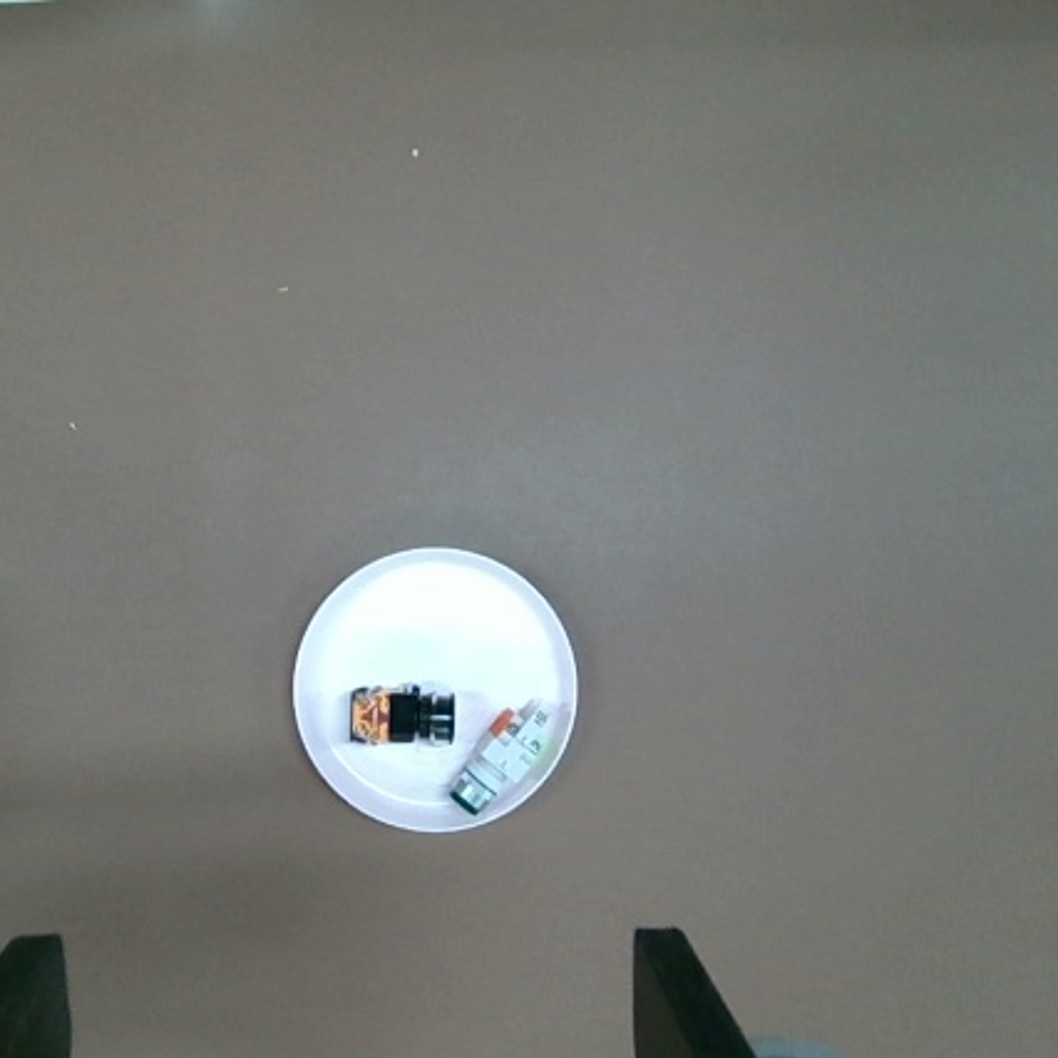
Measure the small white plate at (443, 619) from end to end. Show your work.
Physical size ≈ 18.4 cm
Edges: (434, 550), (434, 830)
Size in pixels = 830 - 550 = 280 px
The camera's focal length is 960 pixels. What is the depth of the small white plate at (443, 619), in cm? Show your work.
Depth = focal length * physical size / size in pixels = 960 * 18.4 / 280 = 63.1 cm
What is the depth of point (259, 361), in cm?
64.2
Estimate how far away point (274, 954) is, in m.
0.638
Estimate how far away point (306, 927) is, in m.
0.639
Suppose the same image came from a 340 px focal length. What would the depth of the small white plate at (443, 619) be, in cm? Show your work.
Depth = focal length * physical size / size in pixels = 340 * 18.4 / 280 = 22.3 cm
